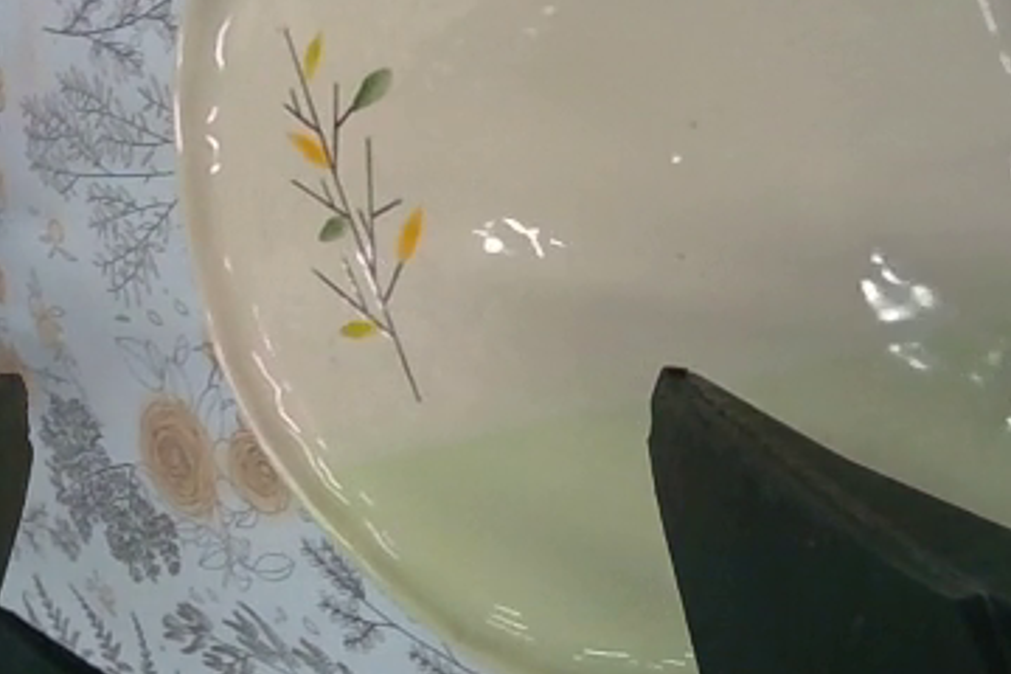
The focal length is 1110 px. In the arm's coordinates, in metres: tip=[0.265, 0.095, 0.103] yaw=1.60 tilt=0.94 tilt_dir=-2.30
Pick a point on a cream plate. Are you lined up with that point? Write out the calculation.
Cream plate: at (624, 43)
Going straight down, the gripper lands at: (652, 269)
Error right in the image ≈ -0.008 m
Error up in the image ≈ 0.040 m
Image right, in the arm's axes = (cos(yaw), sin(yaw)) = (cos(1.60), sin(1.60)) = (-0.029, 1.000)
Image up, in the arm's axes = (-sin(yaw), cos(yaw)) = (-1.000, -0.029)
Move = error right * image right + error up * image up = -0.008 * (-0.029, 1.000) + 0.040 * (-1.000, -0.029) = (-0.040, -0.009) m
Goal = tip + move = (0.265, 0.095) + (-0.040, -0.009) = (0.225, 0.086) m
Length of the move = sqrt((-0.040)^2 + (-0.009)^2) = 0.041 m
Lined up (within 0.02 m)? 0.041 >= 0.02, so no
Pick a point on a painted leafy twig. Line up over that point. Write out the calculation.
Painted leafy twig: at (352, 214)
Going straight down, the gripper lands at: (652, 269)
Error right in the image ≈ -0.078 m
Error up in the image ≈ -0.004 m
Image right, in the arm's axes = (cos(yaw), sin(yaw)) = (cos(1.60), sin(1.60)) = (-0.029, 1.000)
Image up, in the arm's axes = (-sin(yaw), cos(yaw)) = (-1.000, -0.029)
Move = error right * image right + error up * image up = -0.078 * (-0.029, 1.000) + (-0.004) * (-1.000, -0.029) = (0.006, -0.078) m
Goal = tip + move = (0.265, 0.095) + (0.006, -0.078) = (0.271, 0.017) m
Length of the move = sqrt(0.006^2 + (-0.078)^2) = 0.078 m
Lined up already (within 0.02 m)? 0.078 >= 0.02, so no
